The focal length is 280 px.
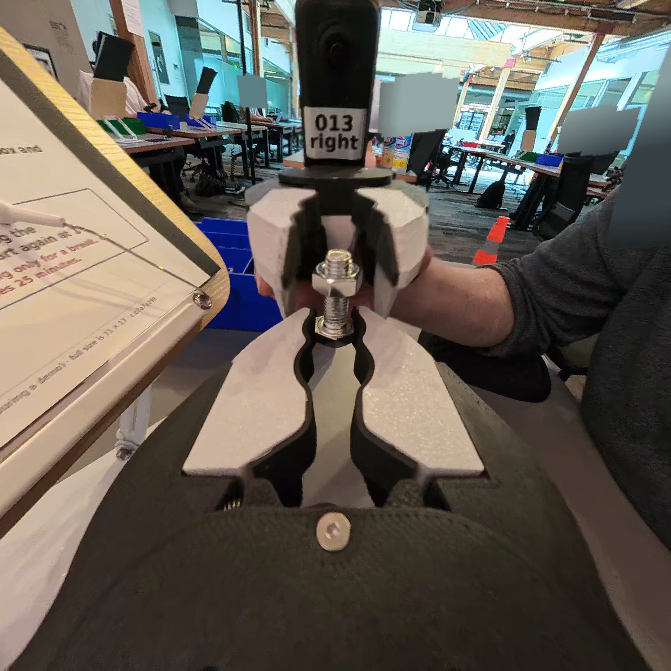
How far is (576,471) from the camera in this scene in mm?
302

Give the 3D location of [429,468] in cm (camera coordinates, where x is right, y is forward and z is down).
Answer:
(2.1, 6.3, 3.0)

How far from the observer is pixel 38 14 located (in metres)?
4.023

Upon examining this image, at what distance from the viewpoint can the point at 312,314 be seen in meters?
0.118

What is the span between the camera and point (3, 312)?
0.114 meters

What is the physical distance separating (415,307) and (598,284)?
0.203 m

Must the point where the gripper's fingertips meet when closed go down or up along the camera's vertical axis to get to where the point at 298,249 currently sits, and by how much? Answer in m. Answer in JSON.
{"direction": "up", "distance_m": 0.022}

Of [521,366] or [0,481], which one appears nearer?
[0,481]

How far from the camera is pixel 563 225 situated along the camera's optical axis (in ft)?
7.564

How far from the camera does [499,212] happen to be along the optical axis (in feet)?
14.343

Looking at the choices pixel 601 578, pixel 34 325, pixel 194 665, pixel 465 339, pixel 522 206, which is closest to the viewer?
pixel 194 665

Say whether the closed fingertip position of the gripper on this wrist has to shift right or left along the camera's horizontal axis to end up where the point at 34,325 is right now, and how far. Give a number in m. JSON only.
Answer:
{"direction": "left", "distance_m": 0.128}

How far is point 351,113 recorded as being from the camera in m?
0.176

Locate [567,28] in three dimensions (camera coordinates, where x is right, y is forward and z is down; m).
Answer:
(4.066, 4.929, -5.382)

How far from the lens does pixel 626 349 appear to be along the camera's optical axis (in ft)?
0.971

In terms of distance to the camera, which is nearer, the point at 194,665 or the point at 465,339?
the point at 194,665

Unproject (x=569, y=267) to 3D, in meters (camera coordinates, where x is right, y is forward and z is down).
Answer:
(0.268, 0.322, -0.077)

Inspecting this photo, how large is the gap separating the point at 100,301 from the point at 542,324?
439 millimetres

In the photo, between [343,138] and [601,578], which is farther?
[601,578]

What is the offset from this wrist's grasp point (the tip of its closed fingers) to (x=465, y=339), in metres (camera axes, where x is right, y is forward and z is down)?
(0.166, 0.217, 0.016)

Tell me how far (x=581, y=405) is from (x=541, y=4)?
7.802 metres

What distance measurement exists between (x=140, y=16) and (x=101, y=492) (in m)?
4.956

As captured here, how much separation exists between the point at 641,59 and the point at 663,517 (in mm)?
8455

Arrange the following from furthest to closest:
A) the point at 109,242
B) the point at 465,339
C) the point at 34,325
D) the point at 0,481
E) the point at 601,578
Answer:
the point at 465,339
the point at 601,578
the point at 109,242
the point at 34,325
the point at 0,481

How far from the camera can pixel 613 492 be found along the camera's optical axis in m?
0.288

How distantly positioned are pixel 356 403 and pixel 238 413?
0.032 metres

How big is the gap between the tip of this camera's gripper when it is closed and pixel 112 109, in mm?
2821
